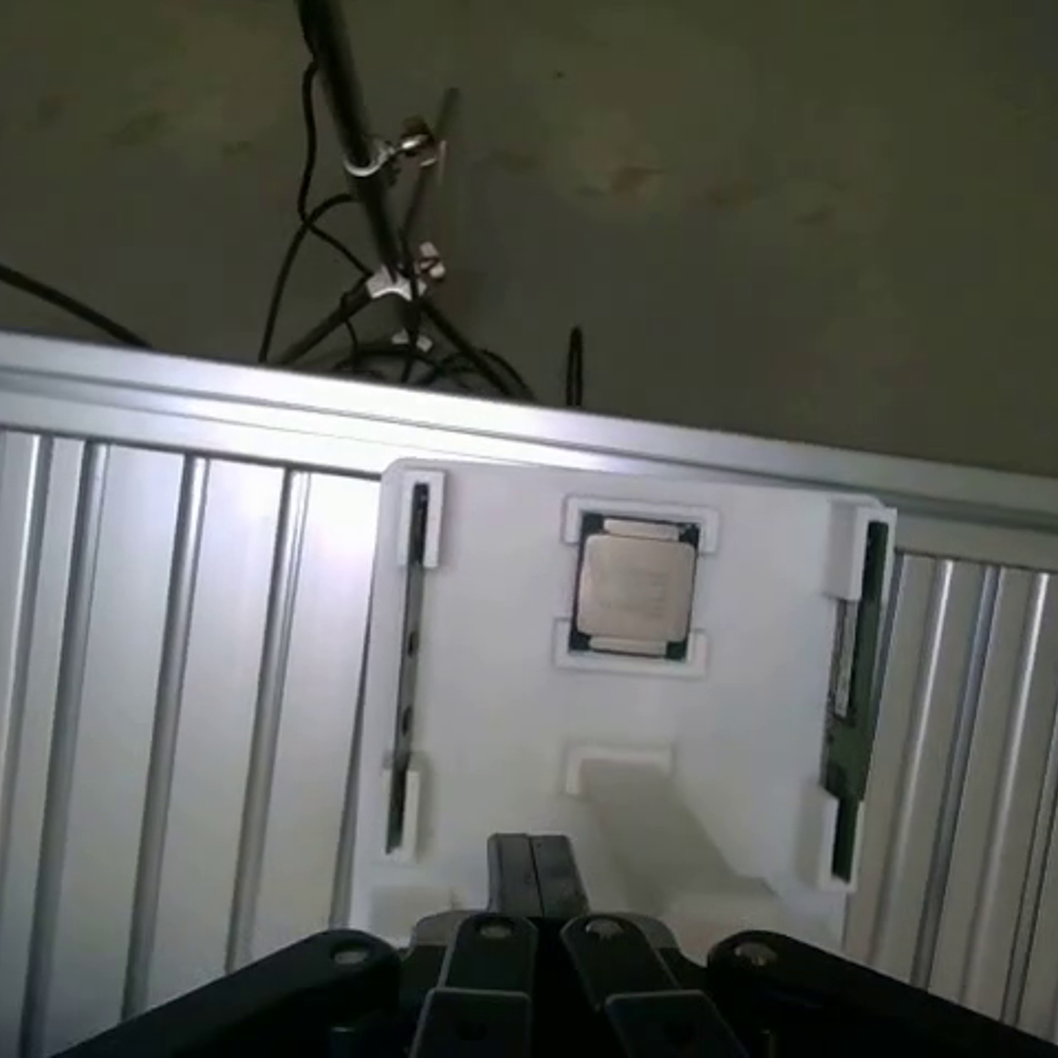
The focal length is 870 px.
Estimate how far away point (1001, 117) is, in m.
1.22
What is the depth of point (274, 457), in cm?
34.0
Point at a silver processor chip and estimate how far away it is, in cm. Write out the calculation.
Position in the image: (633, 563)
Opposite edges: (628, 652), (642, 521)
Apparent size = √((642 - 628)² + (652 - 521)²) = 132 px
True size ≈ 5.0 cm
Distance from the camera = focal length · true size / apparent size = 870 · 5.0 / 132 = 33.0 cm
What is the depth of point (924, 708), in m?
0.35
